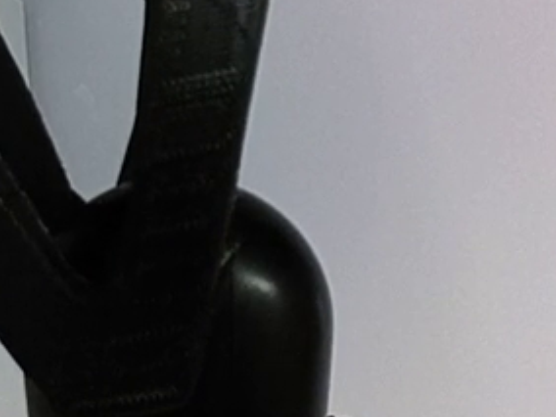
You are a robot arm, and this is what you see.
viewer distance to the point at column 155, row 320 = 7.4 cm.
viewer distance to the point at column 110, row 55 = 73.1 cm.
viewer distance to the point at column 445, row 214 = 61.1 cm.
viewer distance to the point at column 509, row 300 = 58.4 cm.
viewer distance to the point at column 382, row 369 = 60.2 cm.
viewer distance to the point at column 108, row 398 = 7.5 cm.
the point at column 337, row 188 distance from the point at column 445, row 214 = 10.5 cm.
